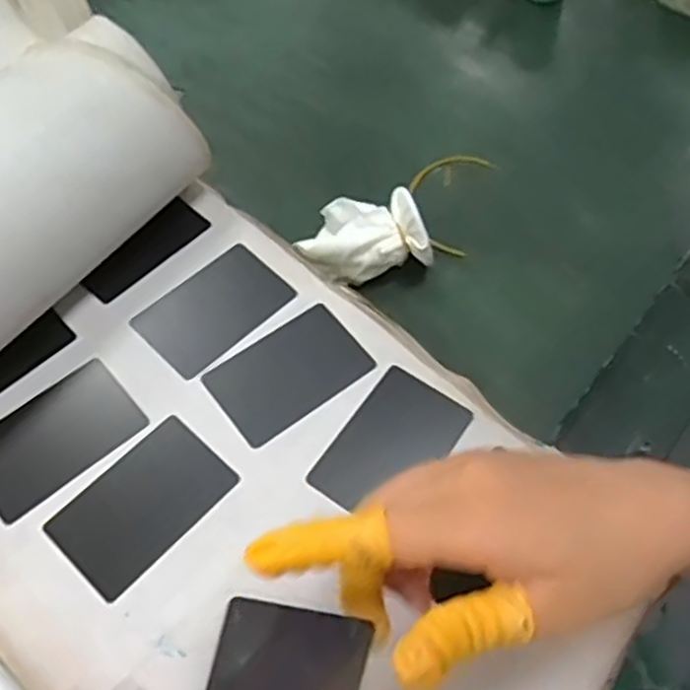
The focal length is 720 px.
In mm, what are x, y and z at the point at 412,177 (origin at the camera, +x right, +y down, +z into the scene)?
(50, -124, 537)

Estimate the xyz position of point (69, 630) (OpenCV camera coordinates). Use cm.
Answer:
(-12.6, 13.0, 32.9)

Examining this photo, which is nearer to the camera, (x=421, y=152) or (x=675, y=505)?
(x=675, y=505)

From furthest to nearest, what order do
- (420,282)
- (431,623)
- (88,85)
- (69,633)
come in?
(420,282) > (88,85) > (69,633) > (431,623)

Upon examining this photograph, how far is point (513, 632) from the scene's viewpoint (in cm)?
24.6

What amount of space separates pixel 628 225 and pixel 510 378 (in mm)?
156

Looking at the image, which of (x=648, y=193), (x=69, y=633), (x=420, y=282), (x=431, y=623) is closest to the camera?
(x=431, y=623)

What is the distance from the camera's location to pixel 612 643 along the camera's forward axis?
1.065 ft

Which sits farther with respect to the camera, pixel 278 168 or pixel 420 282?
pixel 278 168

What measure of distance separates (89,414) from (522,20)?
501mm

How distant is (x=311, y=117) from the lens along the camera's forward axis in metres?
0.557

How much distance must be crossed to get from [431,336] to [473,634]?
251 millimetres

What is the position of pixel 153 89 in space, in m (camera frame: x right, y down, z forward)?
(-0.108, -0.144, 0.407)

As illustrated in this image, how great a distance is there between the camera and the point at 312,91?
1.869ft

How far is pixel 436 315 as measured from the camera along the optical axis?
1.556ft

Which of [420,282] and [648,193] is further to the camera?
[648,193]

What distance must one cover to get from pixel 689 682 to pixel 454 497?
102.3 centimetres

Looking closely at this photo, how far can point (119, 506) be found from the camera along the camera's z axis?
14.17 inches

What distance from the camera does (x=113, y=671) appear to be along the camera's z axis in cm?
32.0

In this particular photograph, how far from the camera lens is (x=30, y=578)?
341 millimetres

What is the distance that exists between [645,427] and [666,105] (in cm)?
27.7

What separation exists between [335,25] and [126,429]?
0.404 meters

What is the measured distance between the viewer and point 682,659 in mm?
1058
